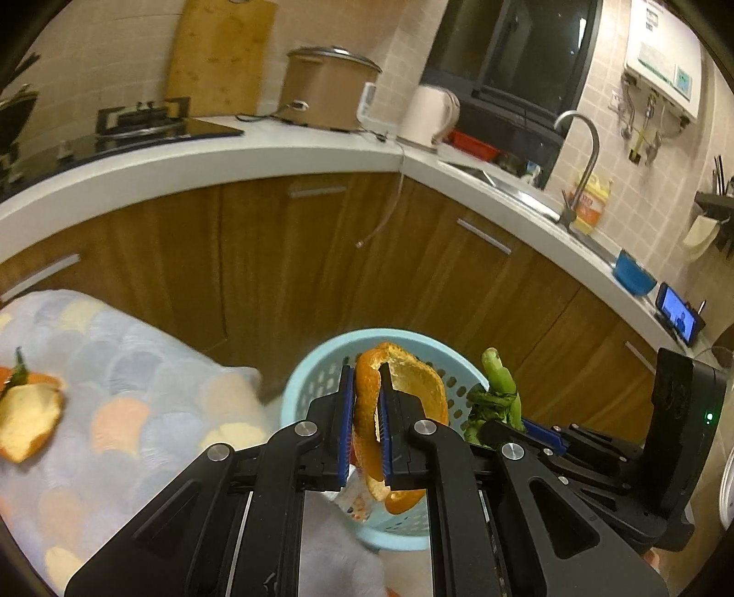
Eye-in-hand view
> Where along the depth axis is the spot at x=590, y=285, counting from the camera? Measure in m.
Roughly 0.453 m from the viewpoint.
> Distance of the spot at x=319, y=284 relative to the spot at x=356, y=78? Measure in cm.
About 56.5 cm.
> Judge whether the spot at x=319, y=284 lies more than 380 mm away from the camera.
yes
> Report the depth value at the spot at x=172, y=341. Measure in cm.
It's about 20.5 cm away.
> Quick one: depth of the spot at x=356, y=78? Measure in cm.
That's 55.9 cm.
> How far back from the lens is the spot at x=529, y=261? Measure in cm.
It's about 53.5 cm away.
